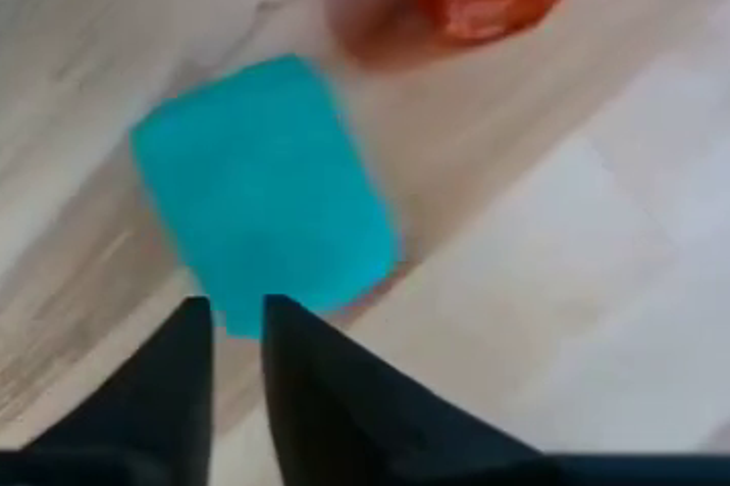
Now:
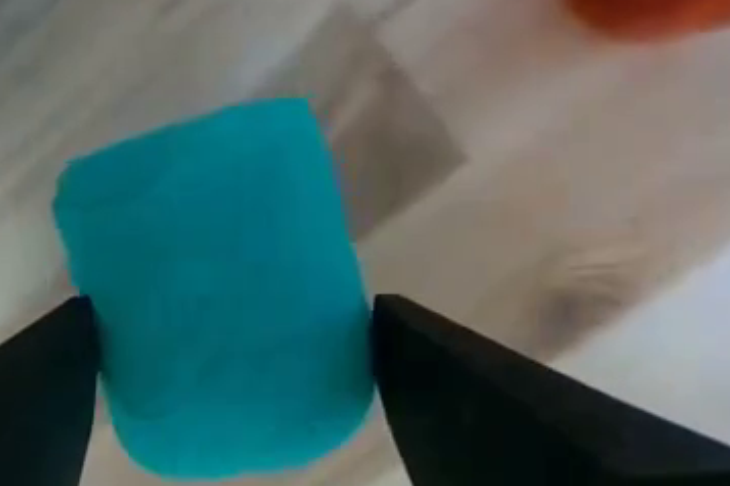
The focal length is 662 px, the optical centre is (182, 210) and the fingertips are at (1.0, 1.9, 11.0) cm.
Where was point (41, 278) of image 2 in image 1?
[3, 268]
